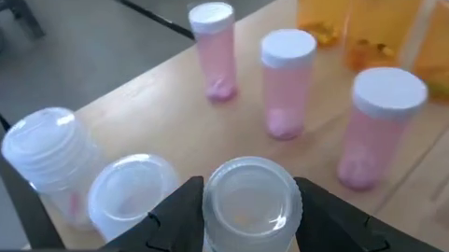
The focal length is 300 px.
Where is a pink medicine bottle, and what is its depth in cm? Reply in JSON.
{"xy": [212, 14], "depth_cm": 18.0}
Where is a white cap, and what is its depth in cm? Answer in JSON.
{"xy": [388, 90], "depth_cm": 12.2}
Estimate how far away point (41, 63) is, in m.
2.153
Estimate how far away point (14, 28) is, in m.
2.507
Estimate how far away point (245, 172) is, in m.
0.101
